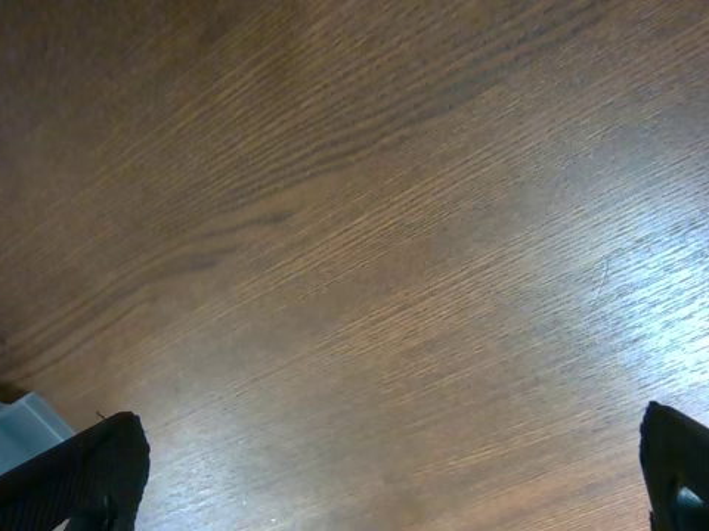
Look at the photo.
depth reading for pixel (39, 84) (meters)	0.25
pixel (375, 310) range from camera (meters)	0.26
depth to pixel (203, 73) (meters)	0.23
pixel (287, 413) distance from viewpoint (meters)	0.30
